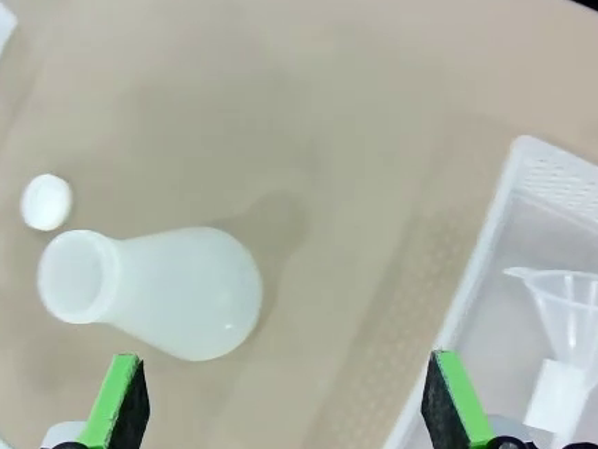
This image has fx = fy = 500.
The range from the camera to the translucent white conical flask located at (x=164, y=291) is 26.9 centimetres.
The camera depth at the spot at (x=471, y=14) is 38.5 centimetres.
From the viewpoint of this photo, the small white round cap located at (x=47, y=200) is 43.6 centimetres away.
The range from the camera to the spot at (x=203, y=203) is 40.6 centimetres.
